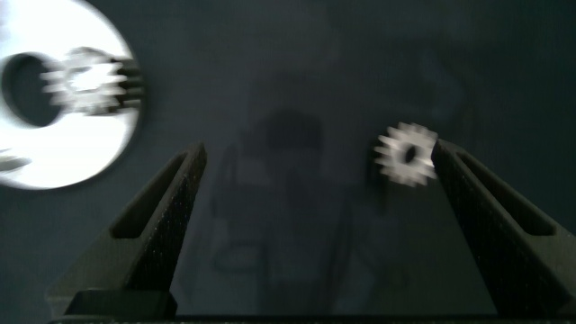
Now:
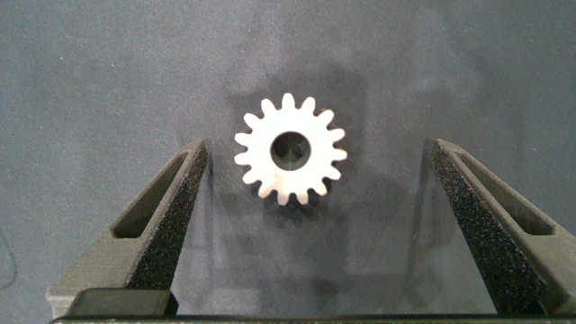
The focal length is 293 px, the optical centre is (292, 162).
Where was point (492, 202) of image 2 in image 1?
on the gripper
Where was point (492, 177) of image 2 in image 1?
on the gripper
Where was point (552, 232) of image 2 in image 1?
on the gripper
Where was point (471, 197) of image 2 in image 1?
on the gripper
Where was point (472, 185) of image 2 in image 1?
on the gripper
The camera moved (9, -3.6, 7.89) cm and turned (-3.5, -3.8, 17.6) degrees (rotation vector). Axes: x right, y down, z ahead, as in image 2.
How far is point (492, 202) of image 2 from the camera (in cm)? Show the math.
In image 1: it moves with the camera, so can't triangulate
Estimated depth ≈ 8.6 cm
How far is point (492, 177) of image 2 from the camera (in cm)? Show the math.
In image 1: it moves with the camera, so can't triangulate
Estimated depth ≈ 9.7 cm
